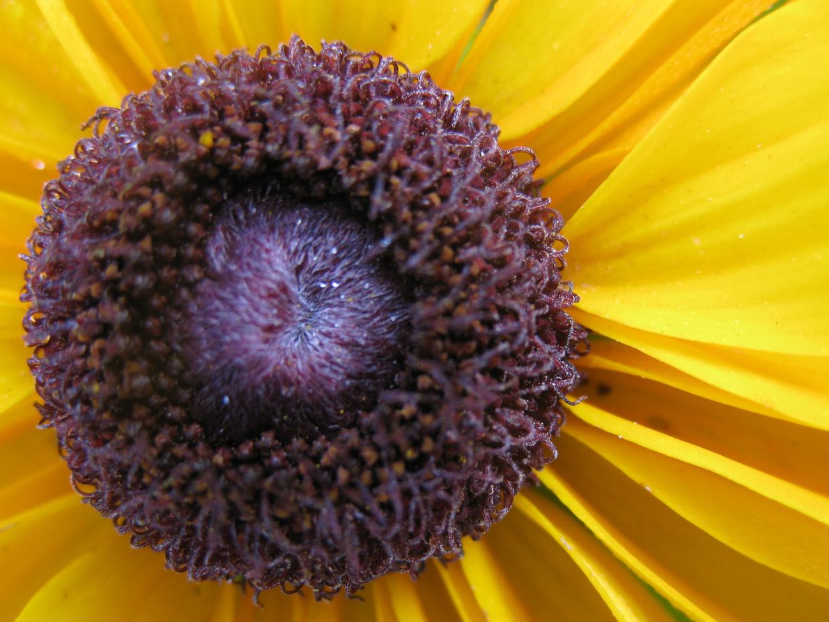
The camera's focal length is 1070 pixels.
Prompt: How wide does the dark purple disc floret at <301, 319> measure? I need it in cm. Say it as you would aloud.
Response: Two centimetres.

